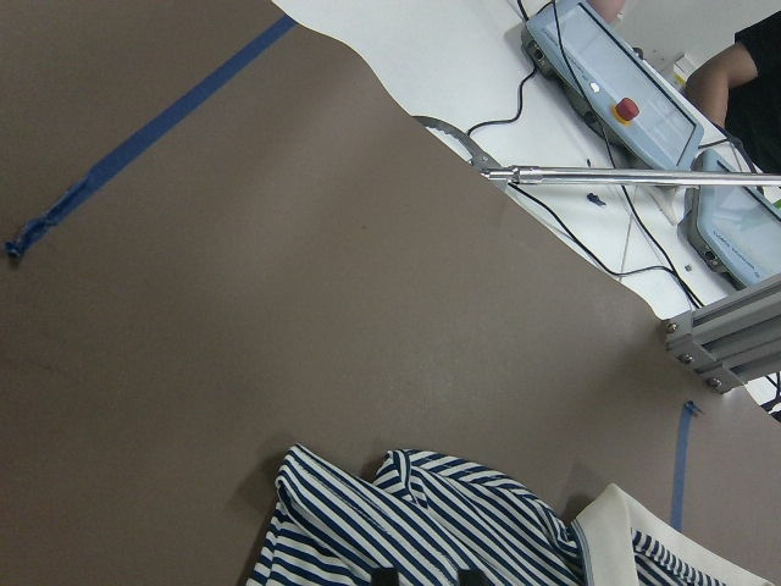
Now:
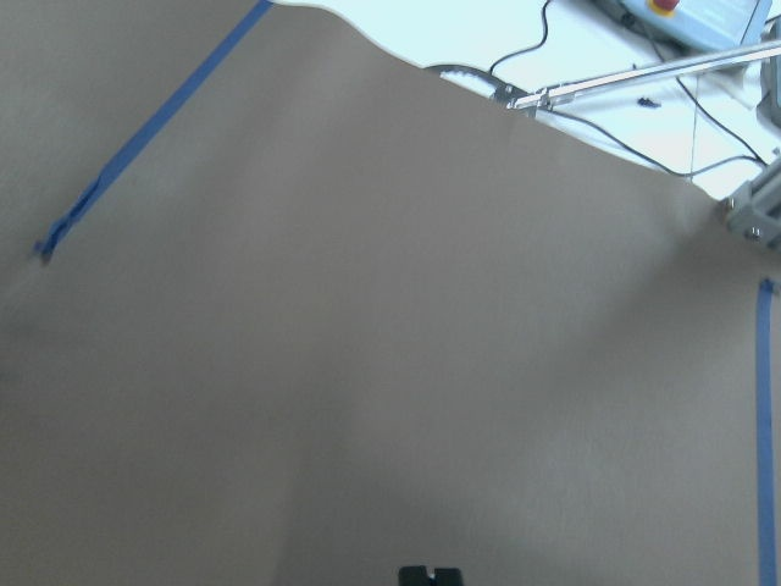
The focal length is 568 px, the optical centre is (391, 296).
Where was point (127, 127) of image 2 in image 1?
[127, 123]
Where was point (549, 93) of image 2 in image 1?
[520, 172]
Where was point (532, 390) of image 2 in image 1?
[494, 484]
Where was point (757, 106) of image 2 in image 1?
[678, 223]
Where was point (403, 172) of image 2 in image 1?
[401, 236]
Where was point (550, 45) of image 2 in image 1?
[522, 123]
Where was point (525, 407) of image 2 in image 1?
[487, 501]
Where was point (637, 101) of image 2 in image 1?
[587, 196]
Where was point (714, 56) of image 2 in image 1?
[655, 174]
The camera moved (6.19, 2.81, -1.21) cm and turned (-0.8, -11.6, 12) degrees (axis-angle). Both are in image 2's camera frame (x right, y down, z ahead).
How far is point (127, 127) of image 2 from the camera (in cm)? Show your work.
Same point in image 1: (127, 123)
Lens distortion: small
Corrected for the turn = (127, 123) rotated by (0.8, 11.6, -12) degrees = (227, 171)
Parallax in x = 227 - 127 = 100 px
Pixels from centre = 227 - 391 = -164 px
Depth = (focal length * move right - pixels from centre * move ahead) / parallax = (568 * 6.19 - (-164) * (-1.21)) / 100 = (3515.92 - 198.44) / 100 = 3317.48 / 100 = 33.2 cm
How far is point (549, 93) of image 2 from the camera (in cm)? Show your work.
Same point in image 1: (520, 172)
Lens distortion: small
Corrected for the turn = (520, 172) rotated by (0.8, 11.6, -12) degrees = (616, 117)
Parallax in x = 616 - 549 = 67 px
Pixels from centre = 616 - 391 = 225 px
Depth = (focal length * move right - pixels from centre * move ahead) / parallax = (568 * 6.19 - 225 * (-1.21)) / 67 = (3515.92 - (-272.25)) / 67 = 3788.17 / 67 = 56.5 cm
